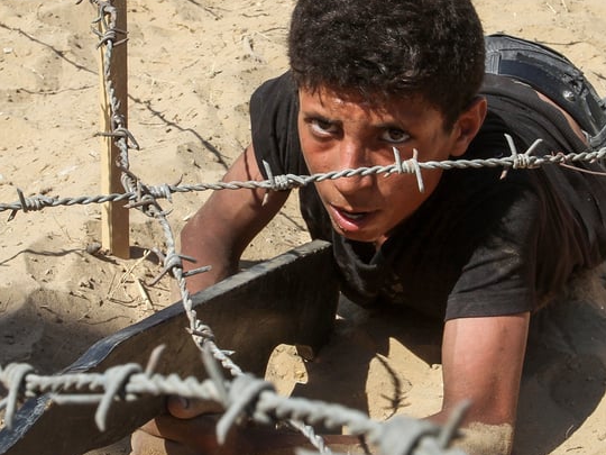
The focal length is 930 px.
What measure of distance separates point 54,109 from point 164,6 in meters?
1.21

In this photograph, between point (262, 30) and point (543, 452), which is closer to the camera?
point (543, 452)

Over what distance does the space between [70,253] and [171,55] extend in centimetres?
169

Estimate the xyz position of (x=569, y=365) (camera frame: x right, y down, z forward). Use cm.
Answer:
(79, 41, 271)

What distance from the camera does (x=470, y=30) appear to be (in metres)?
1.90

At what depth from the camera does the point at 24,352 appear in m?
2.59

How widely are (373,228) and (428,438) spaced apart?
4.16 feet

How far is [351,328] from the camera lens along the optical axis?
2.93 m

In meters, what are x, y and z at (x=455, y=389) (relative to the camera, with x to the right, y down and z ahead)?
(0.33, 0.35, 1.98)

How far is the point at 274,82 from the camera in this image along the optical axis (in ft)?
8.03

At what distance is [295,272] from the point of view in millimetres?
2449

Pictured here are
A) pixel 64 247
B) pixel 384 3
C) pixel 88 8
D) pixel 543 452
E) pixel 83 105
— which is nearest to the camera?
pixel 384 3

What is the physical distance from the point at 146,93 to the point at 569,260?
2265mm

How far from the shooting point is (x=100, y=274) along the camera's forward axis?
117 inches

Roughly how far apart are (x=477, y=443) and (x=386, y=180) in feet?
1.95

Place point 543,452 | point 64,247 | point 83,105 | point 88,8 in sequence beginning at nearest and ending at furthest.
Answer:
point 543,452
point 64,247
point 83,105
point 88,8

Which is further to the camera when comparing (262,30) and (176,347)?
(262,30)

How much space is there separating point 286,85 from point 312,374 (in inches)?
35.2

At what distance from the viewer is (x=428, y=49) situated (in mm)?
1794

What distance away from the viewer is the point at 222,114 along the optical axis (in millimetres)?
3868

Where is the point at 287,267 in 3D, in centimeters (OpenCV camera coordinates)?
(-4, 10, 240)

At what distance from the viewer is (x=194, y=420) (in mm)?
1831

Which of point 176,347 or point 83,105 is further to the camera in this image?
point 83,105
